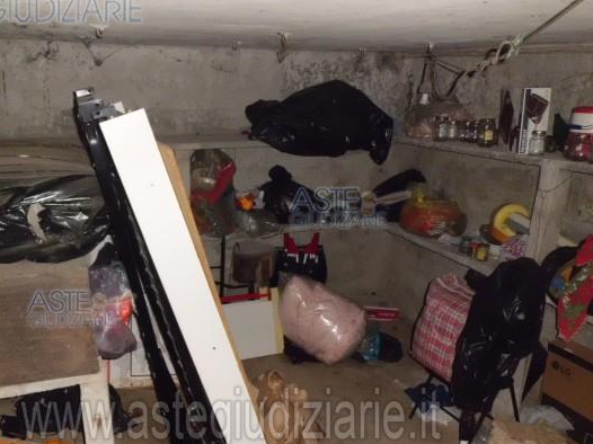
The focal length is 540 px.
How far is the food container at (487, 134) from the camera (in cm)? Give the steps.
Edge pixels: (487, 118), (487, 147)
Physical size ≈ 12.5 cm
Apparent size = 147 − 118 = 29 px
Distance from the camera = focal length × physical size / apparent size = 540 × 12.5 / 29 = 232.8 cm
